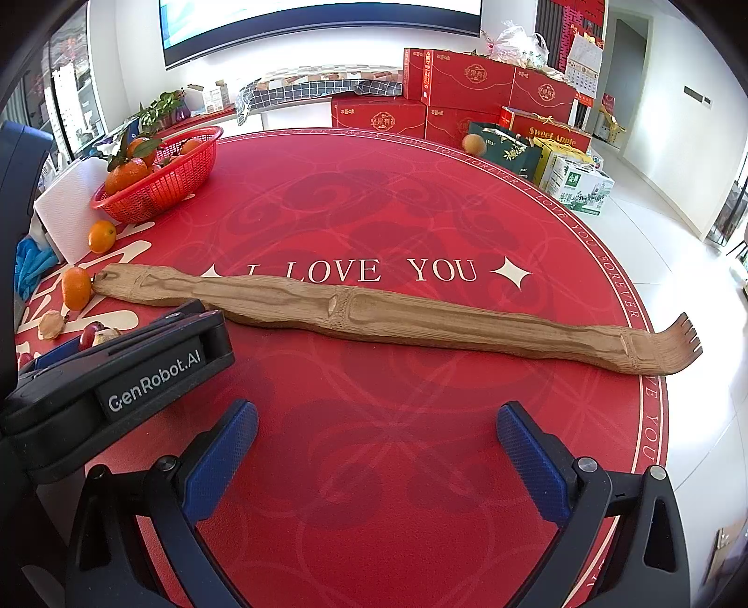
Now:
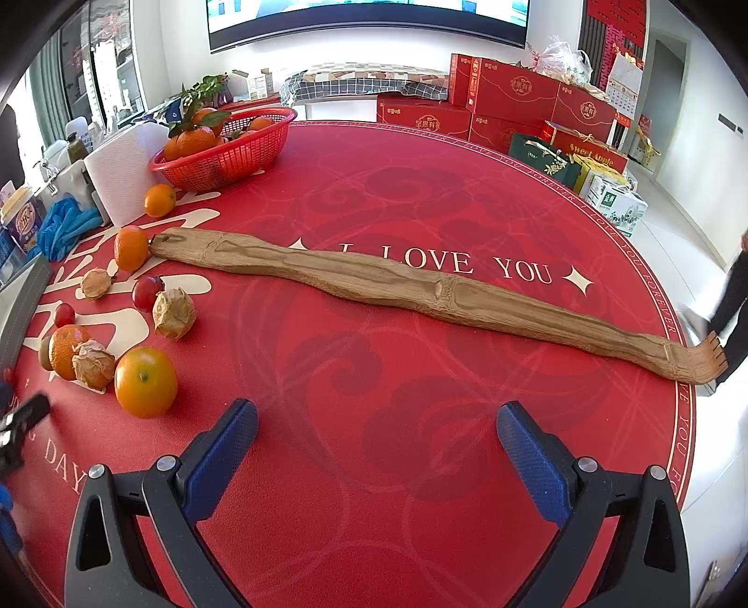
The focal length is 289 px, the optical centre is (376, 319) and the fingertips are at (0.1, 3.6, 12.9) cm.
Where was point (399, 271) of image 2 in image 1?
[294, 290]
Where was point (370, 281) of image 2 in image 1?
[264, 304]
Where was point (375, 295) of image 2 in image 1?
[267, 318]
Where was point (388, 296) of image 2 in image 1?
[280, 318]
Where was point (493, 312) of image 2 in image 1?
[392, 324]
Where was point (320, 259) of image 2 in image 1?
[223, 285]
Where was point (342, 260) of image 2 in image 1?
[242, 285]
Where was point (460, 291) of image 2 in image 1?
[356, 304]
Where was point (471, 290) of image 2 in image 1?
[369, 301]
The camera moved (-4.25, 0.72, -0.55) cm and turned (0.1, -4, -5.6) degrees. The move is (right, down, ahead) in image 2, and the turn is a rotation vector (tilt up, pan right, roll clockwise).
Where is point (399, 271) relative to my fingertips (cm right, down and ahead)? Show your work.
In image 1: (294, 290)
Lens distortion: small
Corrected for the turn = (294, 290) rotated by (-0.1, 4, 5.6) degrees = (319, 284)
Shift in x = 319 − 399 = -80 px
Pixels from centre = 319 − 376 = -57 px
Depth = (focal length × move right − pixels from centre × move ahead) ÷ shift = (289 × (-4.25) − (-57) × (-0.55)) ÷ (-80) = (-1228.25 − 31.35) ÷ (-80) = -1259.6 ÷ (-80) = 15.7 cm
Right of the camera = (x − centre x) × depth ÷ focal length = (399 − 376) × 15.7 ÷ 289 = 1.2 cm
Down from the camera = (y − centre y) × depth ÷ focal length = (271 − 319) × 15.7 ÷ 289 = -2.6 cm
Offset = (right, down, depth) − fingertips = (1.2, -2.6, 15.7) − (0.1, 3.6, 12.9) = (1.1, -6.2, 2.8) cm
If I closed now, would that point be between the fingertips? no
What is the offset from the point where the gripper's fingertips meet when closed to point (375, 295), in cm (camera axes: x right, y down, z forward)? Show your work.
In image 1: (267, 318)
Lens distortion: small
Corrected for the turn = (267, 318) rotated by (-0.1, 4, 5.6) degrees = (290, 309)
Shift in x = 290 − 375 = -85 px
Pixels from centre = 290 − 376 = -86 px
Depth = (focal length × move right − pixels from centre × move ahead) ÷ shift = (289 × (-4.25) − (-86) × (-0.55)) ÷ (-85) = (-1228.25 − 47.3) ÷ (-85) = -1275.55 ÷ (-85) = 15.0 cm
Right of the camera = (x − centre x) × depth ÷ focal length = (375 − 376) × 15.0 ÷ 289 = -0.1 cm
Down from the camera = (y − centre y) × depth ÷ focal length = (295 − 319) × 15.0 ÷ 289 = -1.2 cm
Offset = (right, down, depth) − fingertips = (-0.1, -1.2, 15.0) − (0.1, 3.6, 12.9) = (-0.2, -4.8, 2.1) cm
If I closed now, would that point be between the fingertips? no
